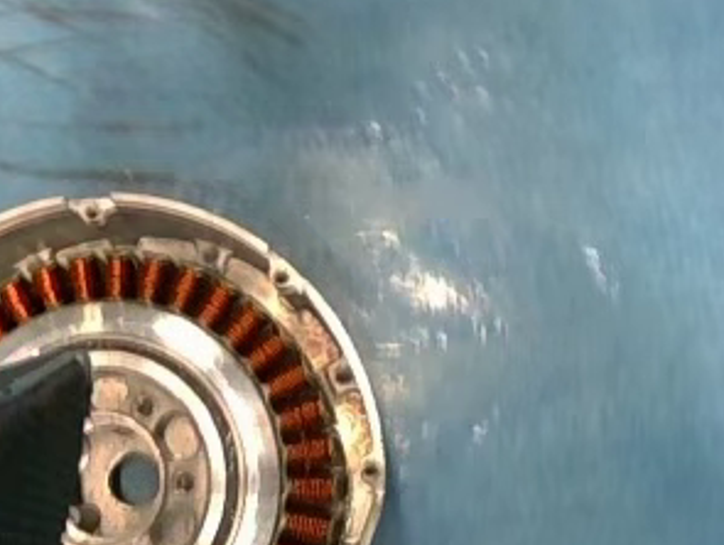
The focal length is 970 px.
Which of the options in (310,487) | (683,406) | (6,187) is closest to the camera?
(310,487)

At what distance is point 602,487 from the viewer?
0.183 m

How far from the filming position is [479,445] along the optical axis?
7.33 inches

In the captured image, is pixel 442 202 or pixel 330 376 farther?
pixel 442 202

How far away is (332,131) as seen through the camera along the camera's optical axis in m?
0.208

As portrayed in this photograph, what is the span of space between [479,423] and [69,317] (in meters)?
0.080

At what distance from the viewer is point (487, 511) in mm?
182

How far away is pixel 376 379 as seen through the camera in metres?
0.190

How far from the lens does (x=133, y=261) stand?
0.576 ft

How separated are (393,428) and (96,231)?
6.8cm

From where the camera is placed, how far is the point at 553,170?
7.98 inches

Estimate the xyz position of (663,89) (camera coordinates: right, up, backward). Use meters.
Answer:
(0.063, 0.039, -0.206)

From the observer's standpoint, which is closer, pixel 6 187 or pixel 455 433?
pixel 455 433

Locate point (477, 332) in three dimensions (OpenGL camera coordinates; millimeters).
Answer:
(23, -12, -193)

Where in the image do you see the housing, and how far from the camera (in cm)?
(136,494), 16.6 cm

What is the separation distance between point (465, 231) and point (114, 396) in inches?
3.07

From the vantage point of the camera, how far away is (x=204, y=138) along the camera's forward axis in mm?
209

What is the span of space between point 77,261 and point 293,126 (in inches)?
2.30
